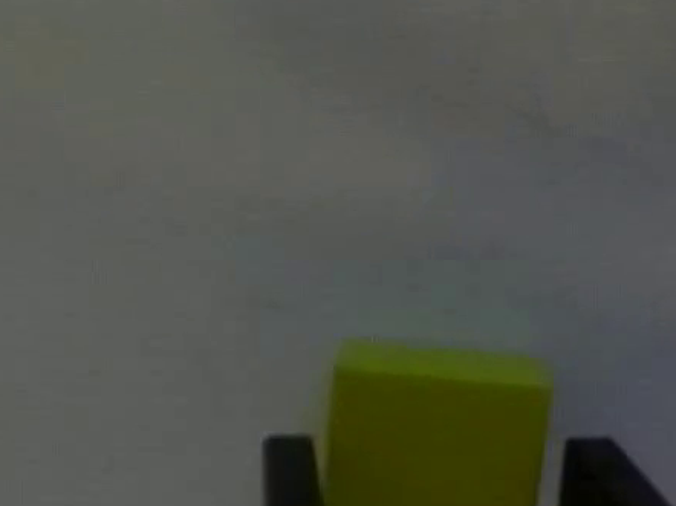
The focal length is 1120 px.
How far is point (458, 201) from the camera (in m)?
0.174
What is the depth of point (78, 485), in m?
0.198
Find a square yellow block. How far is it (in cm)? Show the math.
Location: (436, 434)
Endpoints: (328, 432), (543, 455)
Span in pixels = √((543 - 328)² + (455 - 432)²) = 216 px
True span ≈ 3.2 cm
Depth = focal length · true span / span in pixels = 1120 · 3.2 / 216 = 16.6 cm
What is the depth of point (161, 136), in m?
0.179
